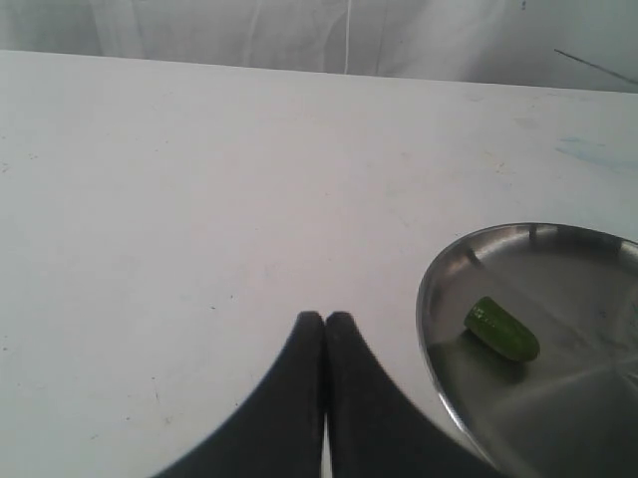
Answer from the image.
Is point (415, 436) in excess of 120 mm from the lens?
No

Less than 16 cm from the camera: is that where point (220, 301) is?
No

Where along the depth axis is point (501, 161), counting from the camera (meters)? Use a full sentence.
The z-distance from the camera to point (501, 161) is 0.539 m.

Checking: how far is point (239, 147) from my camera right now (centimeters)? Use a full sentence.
The estimated depth of point (239, 147) from the camera is 52.1 cm.

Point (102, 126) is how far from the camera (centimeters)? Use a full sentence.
From where the picture was taken, point (102, 126) is about 53.1 cm away.

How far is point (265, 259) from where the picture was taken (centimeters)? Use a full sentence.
Seen from the camera, point (265, 259) lies at a depth of 37.2 cm.

